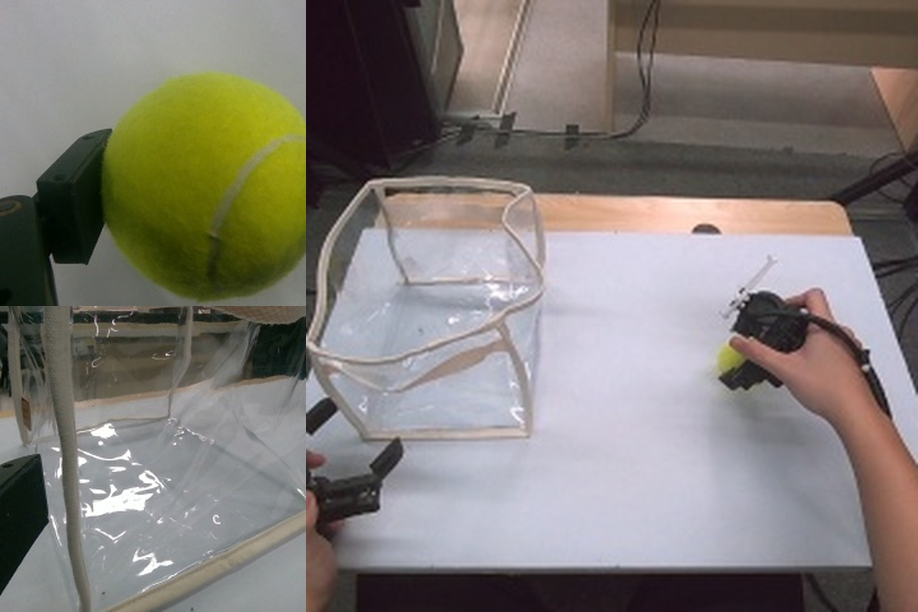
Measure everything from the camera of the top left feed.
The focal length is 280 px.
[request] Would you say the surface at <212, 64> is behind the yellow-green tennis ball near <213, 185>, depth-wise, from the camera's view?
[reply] Yep.
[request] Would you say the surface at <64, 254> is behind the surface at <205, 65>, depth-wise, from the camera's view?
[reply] Nope.
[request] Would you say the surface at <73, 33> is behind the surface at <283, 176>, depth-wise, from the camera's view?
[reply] Yep.
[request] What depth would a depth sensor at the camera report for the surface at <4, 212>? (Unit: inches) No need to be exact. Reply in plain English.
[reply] The camera sees the surface at <4, 212> at a depth of 3 inches.
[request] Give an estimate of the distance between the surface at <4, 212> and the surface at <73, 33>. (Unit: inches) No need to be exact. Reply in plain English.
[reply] The real-world distance between the surface at <4, 212> and the surface at <73, 33> is approximately 4 inches.
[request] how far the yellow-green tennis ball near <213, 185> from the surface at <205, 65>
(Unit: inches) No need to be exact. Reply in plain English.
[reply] A straight line from the yellow-green tennis ball near <213, 185> to the surface at <205, 65> would be 3 inches long.
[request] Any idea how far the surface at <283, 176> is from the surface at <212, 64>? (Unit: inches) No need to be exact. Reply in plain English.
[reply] The estimated distance from the surface at <212, 64> to the surface at <283, 176> is 3 inches.
